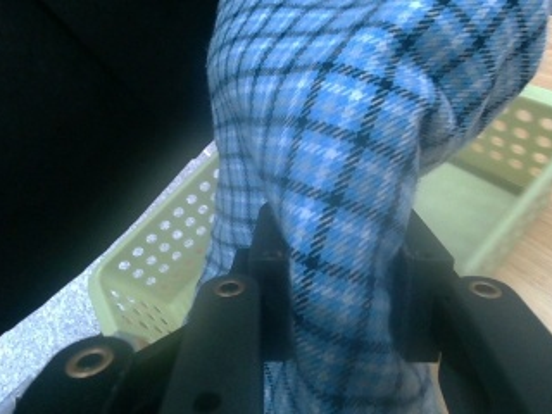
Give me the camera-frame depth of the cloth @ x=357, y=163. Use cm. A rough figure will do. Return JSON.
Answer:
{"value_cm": 7}
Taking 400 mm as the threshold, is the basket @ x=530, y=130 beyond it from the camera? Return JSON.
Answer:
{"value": false}
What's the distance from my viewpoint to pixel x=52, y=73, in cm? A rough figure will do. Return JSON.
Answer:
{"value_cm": 83}
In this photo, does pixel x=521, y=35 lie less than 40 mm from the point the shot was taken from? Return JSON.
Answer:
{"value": false}
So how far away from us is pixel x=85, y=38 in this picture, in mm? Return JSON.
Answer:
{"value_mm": 838}
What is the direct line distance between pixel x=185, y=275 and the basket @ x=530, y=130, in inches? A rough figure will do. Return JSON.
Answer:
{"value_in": 11}
